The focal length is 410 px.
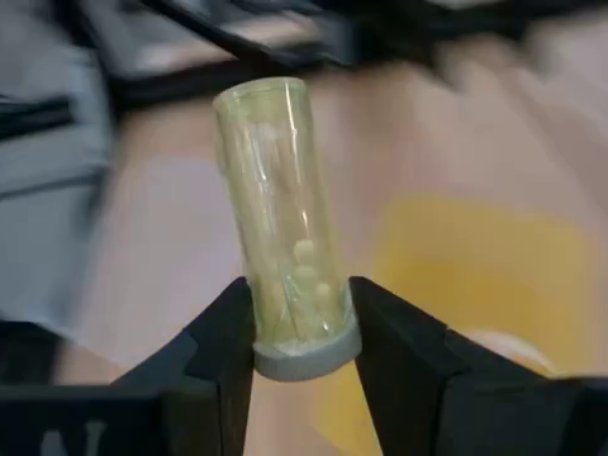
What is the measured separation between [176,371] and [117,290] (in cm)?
36.0

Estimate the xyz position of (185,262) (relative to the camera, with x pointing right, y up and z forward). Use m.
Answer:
(-0.115, -0.034, 0.388)

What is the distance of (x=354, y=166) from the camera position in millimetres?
440

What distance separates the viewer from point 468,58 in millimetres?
531

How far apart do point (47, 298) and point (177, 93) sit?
3.580 feet

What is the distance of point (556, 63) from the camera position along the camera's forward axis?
0.496 metres

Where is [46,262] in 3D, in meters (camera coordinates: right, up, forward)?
(-0.932, -0.126, 1.398)

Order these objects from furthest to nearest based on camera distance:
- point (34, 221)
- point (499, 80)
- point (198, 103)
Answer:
point (34, 221) → point (198, 103) → point (499, 80)

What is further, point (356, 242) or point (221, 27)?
point (221, 27)

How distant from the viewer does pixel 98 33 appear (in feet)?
1.601

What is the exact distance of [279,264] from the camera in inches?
3.89

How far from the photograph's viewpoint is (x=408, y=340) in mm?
74

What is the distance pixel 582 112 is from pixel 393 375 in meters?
0.473

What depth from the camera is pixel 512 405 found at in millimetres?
48

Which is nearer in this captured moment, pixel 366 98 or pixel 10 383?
pixel 10 383

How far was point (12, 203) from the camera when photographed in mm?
1655

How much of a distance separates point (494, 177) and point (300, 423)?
285 mm
